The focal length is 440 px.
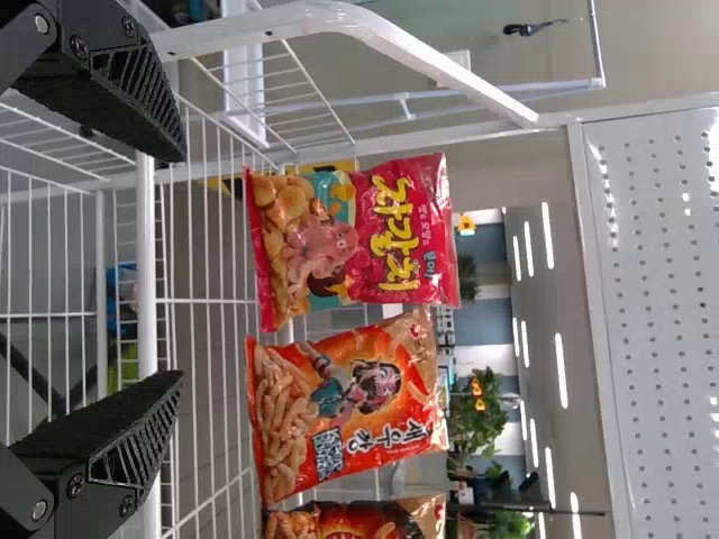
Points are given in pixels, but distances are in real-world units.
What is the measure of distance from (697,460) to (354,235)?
41.2 cm

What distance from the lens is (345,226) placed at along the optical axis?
1.499 ft

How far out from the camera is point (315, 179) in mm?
464

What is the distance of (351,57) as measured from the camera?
1.616 metres

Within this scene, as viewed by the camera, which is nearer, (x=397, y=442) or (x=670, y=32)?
(x=397, y=442)

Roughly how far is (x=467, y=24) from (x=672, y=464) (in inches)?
58.71

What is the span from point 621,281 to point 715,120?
194 millimetres

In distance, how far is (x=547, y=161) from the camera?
144.2cm

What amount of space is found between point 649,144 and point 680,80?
1.182 m

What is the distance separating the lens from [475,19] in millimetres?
1506

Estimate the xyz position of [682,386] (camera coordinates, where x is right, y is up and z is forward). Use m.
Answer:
(0.334, -0.126, 0.451)

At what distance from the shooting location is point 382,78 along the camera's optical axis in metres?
1.582

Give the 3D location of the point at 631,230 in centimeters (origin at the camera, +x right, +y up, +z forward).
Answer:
(29.0, 3.7, 46.5)

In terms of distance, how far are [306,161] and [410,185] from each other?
0.460ft

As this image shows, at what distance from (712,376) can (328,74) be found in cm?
152.1

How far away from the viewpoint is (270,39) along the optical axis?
313mm

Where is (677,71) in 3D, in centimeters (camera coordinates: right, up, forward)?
(97.9, 59.6, 134.0)

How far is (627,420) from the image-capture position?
451mm

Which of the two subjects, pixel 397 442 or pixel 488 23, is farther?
pixel 488 23

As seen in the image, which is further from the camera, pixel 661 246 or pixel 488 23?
pixel 488 23

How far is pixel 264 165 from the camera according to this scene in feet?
1.810
